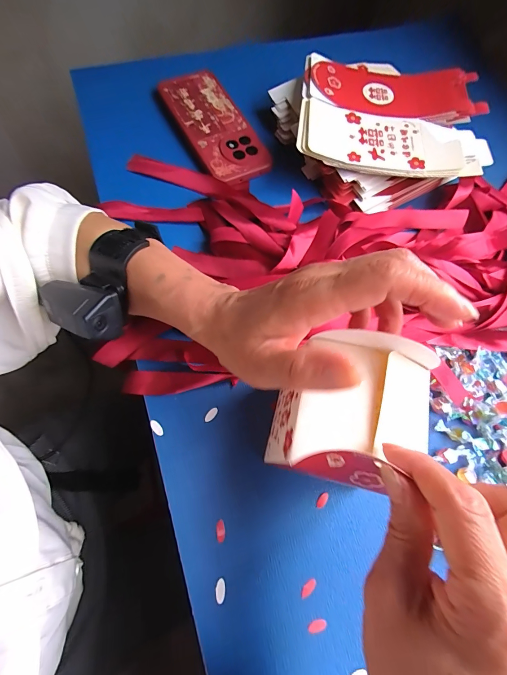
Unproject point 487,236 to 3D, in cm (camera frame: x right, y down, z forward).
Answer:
(24.3, -10.5, 34.0)

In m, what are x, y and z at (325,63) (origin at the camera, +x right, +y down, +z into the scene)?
(0.081, -0.314, 0.366)

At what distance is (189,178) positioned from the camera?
13.36 inches

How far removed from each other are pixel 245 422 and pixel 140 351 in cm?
10.7

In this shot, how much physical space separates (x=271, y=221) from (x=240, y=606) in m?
0.317

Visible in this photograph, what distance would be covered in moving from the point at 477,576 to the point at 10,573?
25.9cm

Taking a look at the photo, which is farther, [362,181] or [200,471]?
[362,181]

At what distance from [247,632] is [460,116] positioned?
51.3 centimetres

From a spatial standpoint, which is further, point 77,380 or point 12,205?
point 77,380

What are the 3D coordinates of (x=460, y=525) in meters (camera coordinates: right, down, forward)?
(0.078, 0.072, 0.123)

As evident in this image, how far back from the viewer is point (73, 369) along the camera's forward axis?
1.379ft

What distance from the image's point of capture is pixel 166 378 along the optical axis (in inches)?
10.04

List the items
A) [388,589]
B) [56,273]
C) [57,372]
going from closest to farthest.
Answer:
[388,589]
[56,273]
[57,372]

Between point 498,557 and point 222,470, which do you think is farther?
point 222,470

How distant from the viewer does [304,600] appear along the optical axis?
22.6 centimetres

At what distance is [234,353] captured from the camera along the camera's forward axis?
0.170m

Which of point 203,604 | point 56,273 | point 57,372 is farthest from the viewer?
point 57,372

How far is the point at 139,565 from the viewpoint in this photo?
525 millimetres

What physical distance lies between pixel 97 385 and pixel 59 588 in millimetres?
267

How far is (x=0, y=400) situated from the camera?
0.381m

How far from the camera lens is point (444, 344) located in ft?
1.000

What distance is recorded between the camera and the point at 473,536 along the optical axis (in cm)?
12.0

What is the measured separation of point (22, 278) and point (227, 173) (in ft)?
0.745
